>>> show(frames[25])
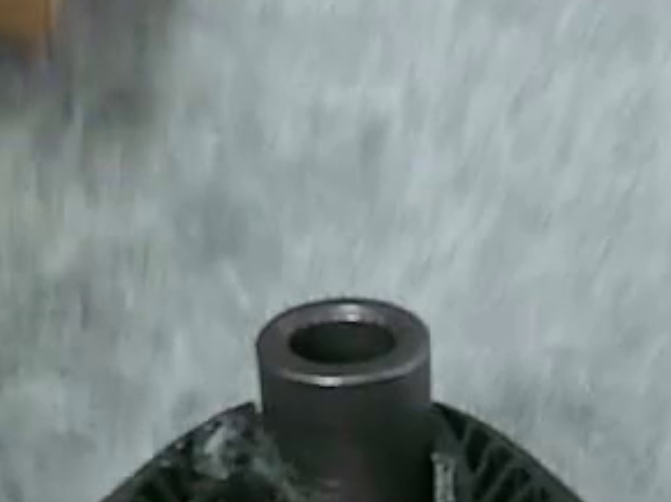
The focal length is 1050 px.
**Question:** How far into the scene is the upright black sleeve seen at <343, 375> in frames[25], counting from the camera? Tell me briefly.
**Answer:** About 115 mm from the camera.

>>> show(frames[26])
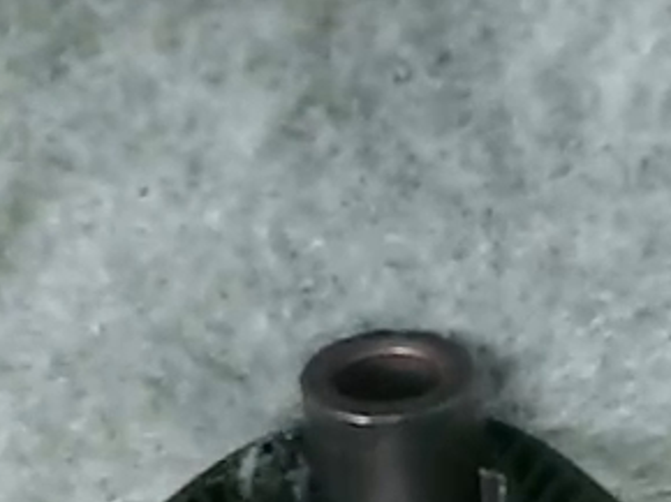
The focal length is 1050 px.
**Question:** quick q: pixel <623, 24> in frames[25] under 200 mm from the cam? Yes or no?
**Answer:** no

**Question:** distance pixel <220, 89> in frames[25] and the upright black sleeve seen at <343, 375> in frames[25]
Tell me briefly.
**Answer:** Looks like 119 mm.

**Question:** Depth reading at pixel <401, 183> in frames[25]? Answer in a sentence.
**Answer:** I'd say 223 mm.

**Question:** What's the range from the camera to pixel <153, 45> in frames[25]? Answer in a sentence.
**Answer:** I'd say 222 mm.

